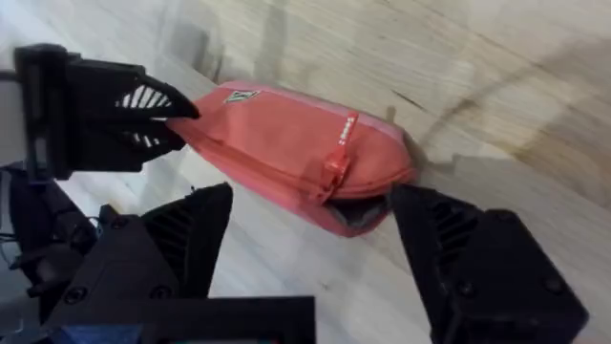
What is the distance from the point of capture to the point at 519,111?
9.96 inches

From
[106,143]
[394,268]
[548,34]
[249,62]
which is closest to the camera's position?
[548,34]

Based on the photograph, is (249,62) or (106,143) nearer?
(106,143)

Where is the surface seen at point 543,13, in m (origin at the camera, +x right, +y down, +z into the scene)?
(0.159, -0.104, 0.236)

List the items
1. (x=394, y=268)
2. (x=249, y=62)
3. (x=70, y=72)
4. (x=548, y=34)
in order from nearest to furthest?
1. (x=548, y=34)
2. (x=70, y=72)
3. (x=394, y=268)
4. (x=249, y=62)

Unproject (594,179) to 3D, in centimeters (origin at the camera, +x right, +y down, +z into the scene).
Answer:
(19.4, 0.8, 23.7)

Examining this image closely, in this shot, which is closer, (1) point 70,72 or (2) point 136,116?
(1) point 70,72

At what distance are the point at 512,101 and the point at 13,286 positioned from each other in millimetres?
539

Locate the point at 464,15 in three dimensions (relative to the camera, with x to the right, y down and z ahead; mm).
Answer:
(116, -113, 261)

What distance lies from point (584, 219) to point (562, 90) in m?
0.091

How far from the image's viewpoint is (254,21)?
0.362 meters

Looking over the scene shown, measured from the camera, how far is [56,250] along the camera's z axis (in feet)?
1.497

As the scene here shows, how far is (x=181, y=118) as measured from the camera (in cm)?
32.0

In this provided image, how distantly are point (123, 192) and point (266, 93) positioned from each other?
0.356 meters

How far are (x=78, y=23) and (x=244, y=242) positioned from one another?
43.0 centimetres

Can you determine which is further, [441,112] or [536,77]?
[441,112]

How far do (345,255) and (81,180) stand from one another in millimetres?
516

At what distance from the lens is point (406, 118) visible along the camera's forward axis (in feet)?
0.974

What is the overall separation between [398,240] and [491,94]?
0.479 feet

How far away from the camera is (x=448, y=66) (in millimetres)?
273

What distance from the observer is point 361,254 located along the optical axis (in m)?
0.344

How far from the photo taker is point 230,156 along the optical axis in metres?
0.301

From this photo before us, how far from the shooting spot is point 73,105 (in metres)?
0.271
